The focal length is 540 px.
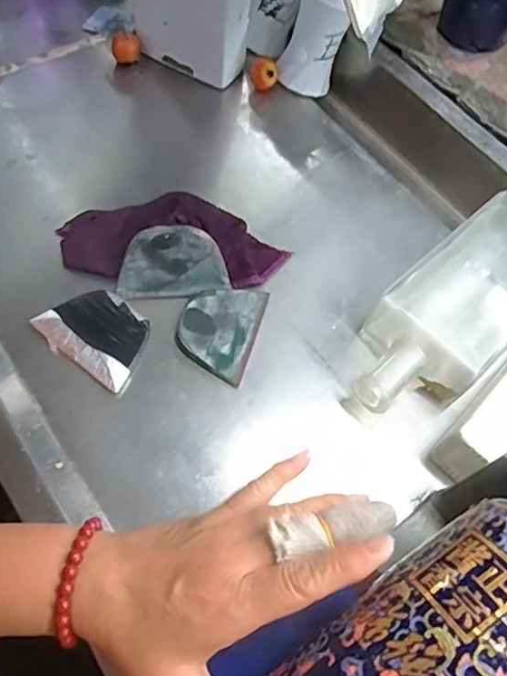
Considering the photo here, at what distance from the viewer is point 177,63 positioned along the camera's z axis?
1.851 ft

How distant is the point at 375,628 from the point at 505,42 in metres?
0.595

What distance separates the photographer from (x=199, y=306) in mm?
417

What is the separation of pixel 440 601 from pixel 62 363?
11.49 inches

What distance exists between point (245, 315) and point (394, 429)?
14.1 cm

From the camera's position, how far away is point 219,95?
1.848 feet

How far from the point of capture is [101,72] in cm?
56.1

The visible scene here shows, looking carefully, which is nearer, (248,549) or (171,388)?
(248,549)

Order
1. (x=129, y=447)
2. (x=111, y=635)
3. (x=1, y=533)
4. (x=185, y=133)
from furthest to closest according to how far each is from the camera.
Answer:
(x=185, y=133)
(x=129, y=447)
(x=1, y=533)
(x=111, y=635)

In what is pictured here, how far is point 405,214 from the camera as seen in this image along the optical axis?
1.661ft

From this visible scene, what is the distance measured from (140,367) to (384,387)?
0.572 feet

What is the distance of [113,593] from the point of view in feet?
0.839

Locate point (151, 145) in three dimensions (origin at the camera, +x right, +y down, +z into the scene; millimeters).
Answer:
(-102, -189, 543)

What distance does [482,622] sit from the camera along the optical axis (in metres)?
0.210

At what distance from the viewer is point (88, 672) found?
1.060 ft

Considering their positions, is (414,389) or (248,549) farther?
(414,389)

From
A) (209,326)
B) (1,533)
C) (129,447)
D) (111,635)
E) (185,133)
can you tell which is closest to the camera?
(111,635)

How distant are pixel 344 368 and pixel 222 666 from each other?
8.99 inches

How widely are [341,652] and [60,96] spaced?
53.8cm

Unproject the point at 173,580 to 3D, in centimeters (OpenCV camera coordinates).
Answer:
(-3.8, 11.6, 25.2)

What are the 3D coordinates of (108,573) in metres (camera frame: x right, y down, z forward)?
(-0.073, 0.119, 0.265)

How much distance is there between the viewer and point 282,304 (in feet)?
1.437

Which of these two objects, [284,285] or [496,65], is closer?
[284,285]
